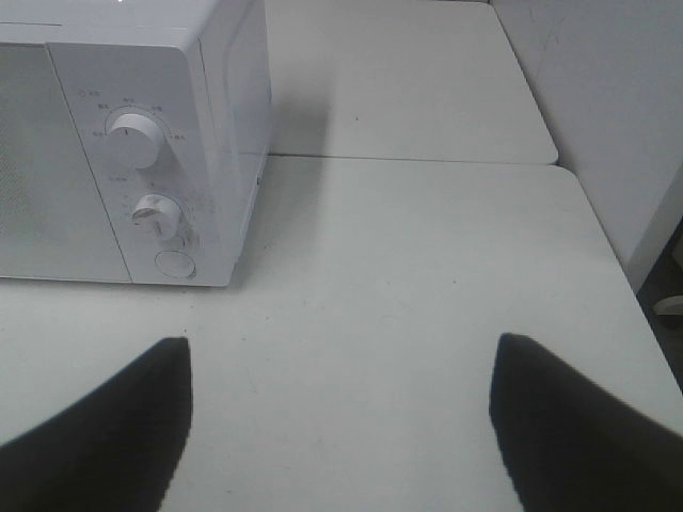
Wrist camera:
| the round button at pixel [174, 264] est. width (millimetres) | 36 |
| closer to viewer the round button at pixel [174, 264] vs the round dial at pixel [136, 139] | round dial |
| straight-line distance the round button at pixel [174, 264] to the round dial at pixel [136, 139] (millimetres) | 147 |
